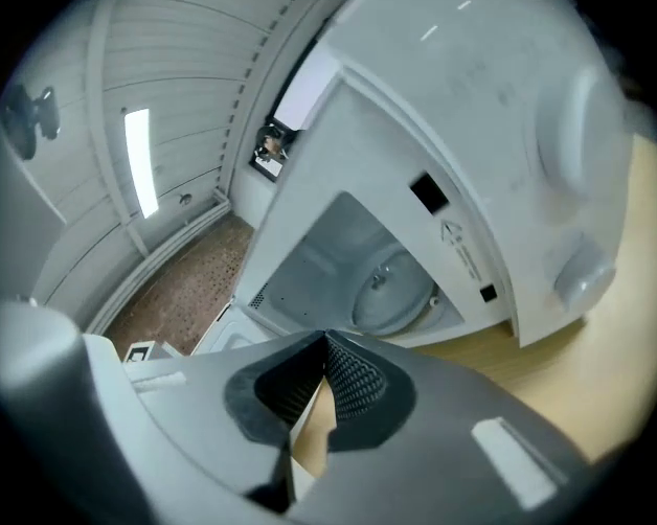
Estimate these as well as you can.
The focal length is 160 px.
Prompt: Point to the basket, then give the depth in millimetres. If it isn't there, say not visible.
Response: not visible

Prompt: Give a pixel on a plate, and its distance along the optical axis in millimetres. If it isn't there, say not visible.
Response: (394, 292), 228 mm

